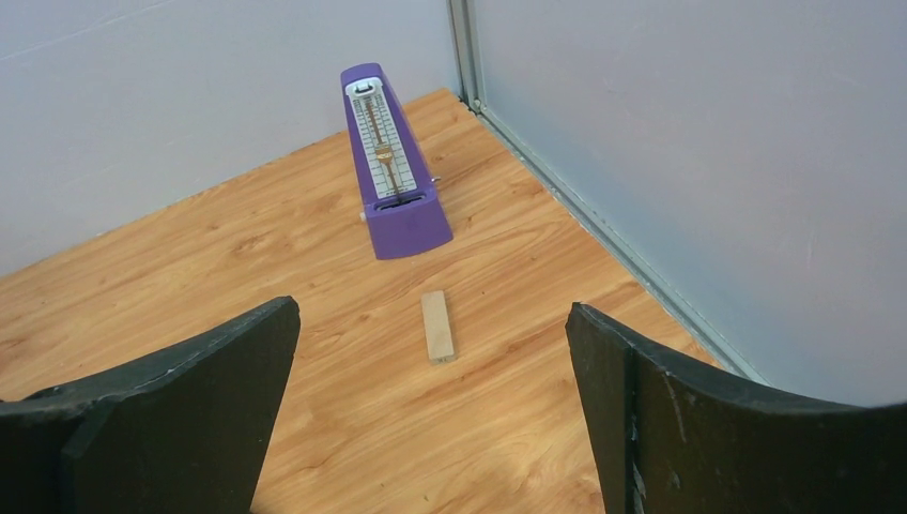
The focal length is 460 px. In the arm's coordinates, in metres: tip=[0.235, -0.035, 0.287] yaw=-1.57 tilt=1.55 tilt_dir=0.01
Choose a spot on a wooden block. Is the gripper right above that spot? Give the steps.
Wooden block: at (436, 326)
Where the gripper would land: (496, 492)
Gap right in the image ≈ -0.050 m
Gap up in the image ≈ 0.148 m
Image right, in the arm's axes = (cos(yaw), sin(yaw)) = (cos(-1.57), sin(-1.57)) = (0.001, -1.000)
Image up, in the arm's axes = (-sin(yaw), cos(yaw)) = (1.000, 0.001)
Move = gap right * image right + gap up * image up = -0.050 * (0.001, -1.000) + 0.148 * (1.000, 0.001) = (0.148, 0.050) m
Target = tip + move = (0.235, -0.035) + (0.148, 0.050) = (0.383, 0.015) m
Distance to move = sqrt(0.148^2 + 0.050^2) = 0.156 m
Lined up (within 0.02 m)? 0.156 >= 0.02, so no
